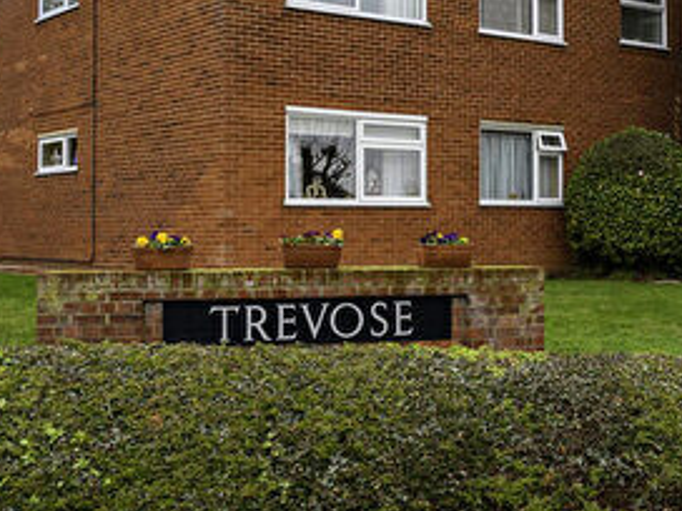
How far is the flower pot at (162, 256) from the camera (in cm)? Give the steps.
Opposite edges: (133, 260), (192, 258)
Physical size ≈ 39.2 cm
Size in the image = √((192 − 133)² + (260 − 258)²) = 59 px
Focal length ≈ 1170 px
Distance = focal length × physical size ÷ size in the image = 1170 × 39.2 ÷ 59 = 777.4 cm
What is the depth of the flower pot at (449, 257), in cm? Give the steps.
Opposite edges: (418, 256), (473, 255)
Physical size ≈ 37.9 cm
Size in the image = √((473 − 418)² + (256 − 255)²) = 55 px
Distance = focal length × physical size ÷ size in the image = 1170 × 37.9 ÷ 55 = 806.2 cm
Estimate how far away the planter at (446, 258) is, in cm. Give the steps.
Opposite edges: (419, 256), (472, 256)
Physical size ≈ 37.0 cm
Size in the image = 472 − 419 = 53 px
Distance = focal length × physical size ÷ size in the image = 1170 × 37.0 ÷ 53 = 816.8 cm
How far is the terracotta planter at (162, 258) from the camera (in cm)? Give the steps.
Opposite edges: (133, 260), (192, 258)
Physical size ≈ 39.4 cm
Size in the image = √((192 − 133)² + (260 − 258)²) = 59 px
Distance = focal length × physical size ÷ size in the image = 1170 × 39.4 ÷ 59 = 781.3 cm
